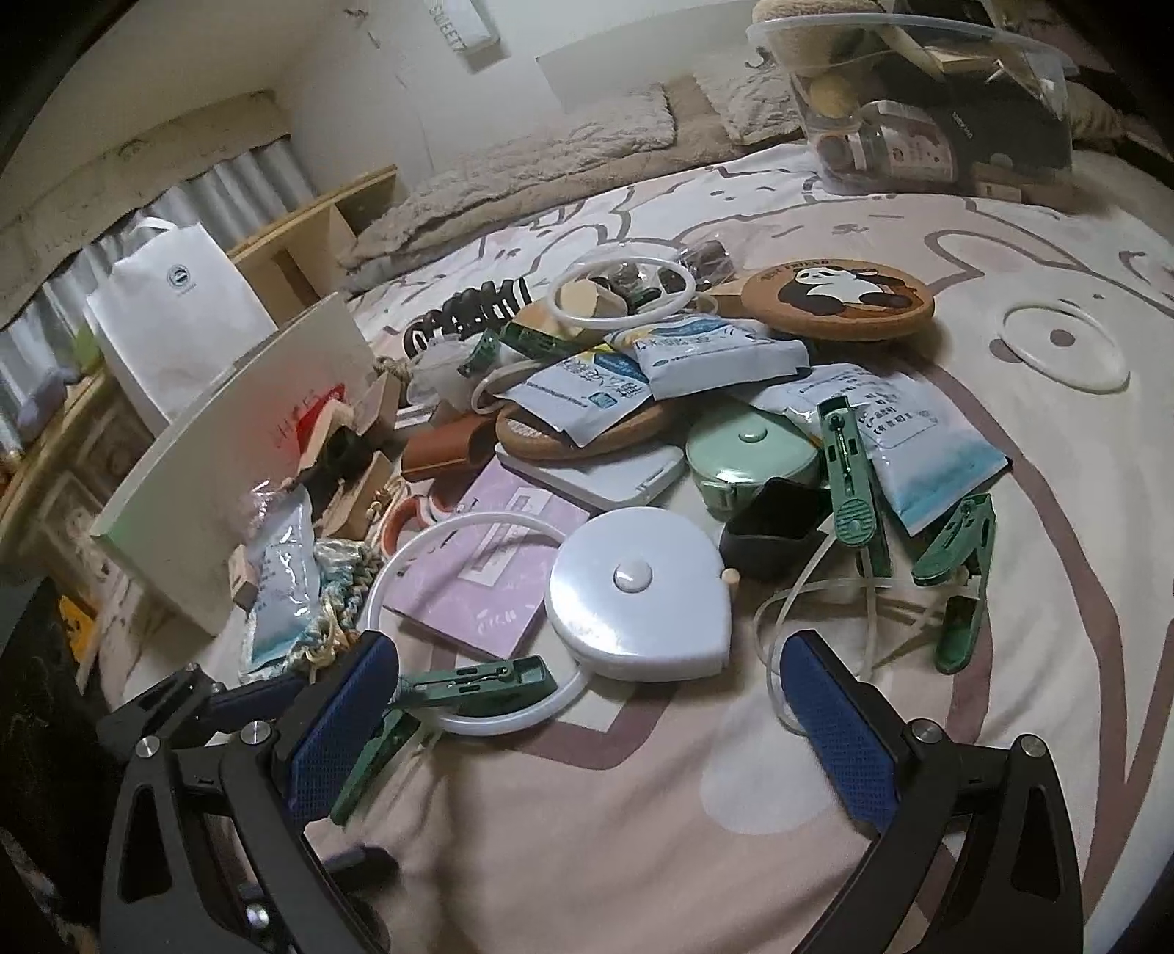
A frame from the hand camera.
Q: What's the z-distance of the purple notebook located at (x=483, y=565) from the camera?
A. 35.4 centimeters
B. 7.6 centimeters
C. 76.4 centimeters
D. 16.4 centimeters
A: D
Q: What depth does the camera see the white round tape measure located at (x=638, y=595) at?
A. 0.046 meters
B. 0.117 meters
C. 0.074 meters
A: B
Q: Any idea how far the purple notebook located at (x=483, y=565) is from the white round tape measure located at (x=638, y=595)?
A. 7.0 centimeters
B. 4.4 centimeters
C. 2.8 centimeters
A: A
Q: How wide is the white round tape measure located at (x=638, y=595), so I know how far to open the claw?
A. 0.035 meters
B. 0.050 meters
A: B
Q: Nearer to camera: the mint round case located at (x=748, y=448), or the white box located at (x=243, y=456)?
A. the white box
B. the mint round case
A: B
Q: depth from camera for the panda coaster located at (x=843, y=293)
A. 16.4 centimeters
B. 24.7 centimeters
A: A
